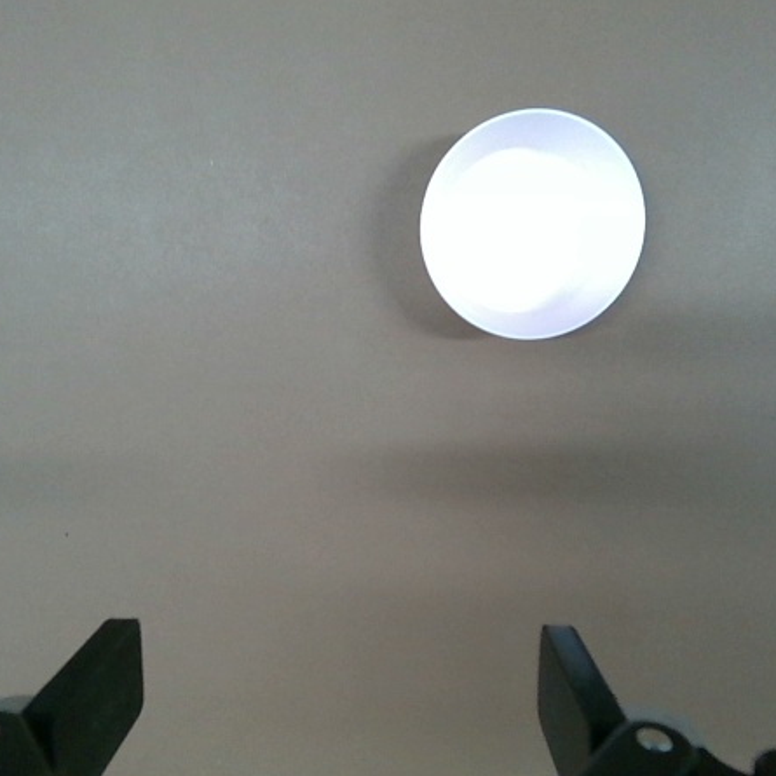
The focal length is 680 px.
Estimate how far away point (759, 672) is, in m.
0.45
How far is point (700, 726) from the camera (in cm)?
46.1
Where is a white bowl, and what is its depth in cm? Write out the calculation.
Position in the image: (536, 208)
Edges: (532, 108), (532, 339)
Span in pixels = 339 − 108 = 231 px
True span ≈ 12.2 cm
Distance = focal length × true span ÷ span in pixels = 680 × 12.2 ÷ 231 = 35.9 cm
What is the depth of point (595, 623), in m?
0.45
